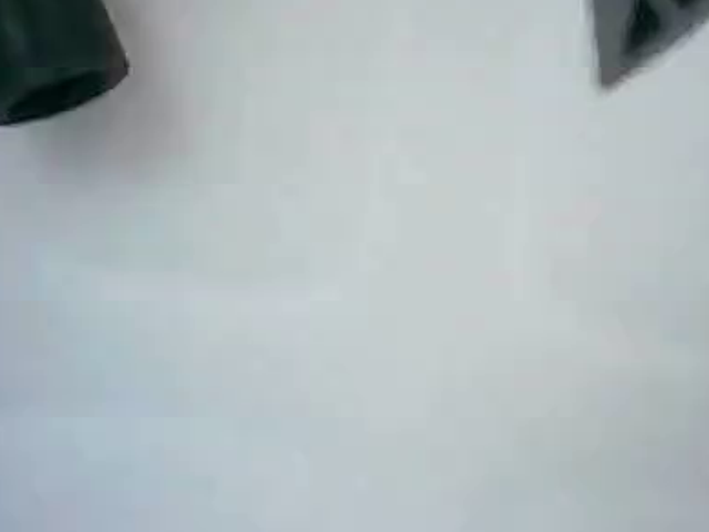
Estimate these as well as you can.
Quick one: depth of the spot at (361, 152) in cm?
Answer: 21.2 centimetres
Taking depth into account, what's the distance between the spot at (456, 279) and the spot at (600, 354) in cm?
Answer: 4.3 centimetres
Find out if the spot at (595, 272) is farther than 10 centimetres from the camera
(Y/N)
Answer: Y
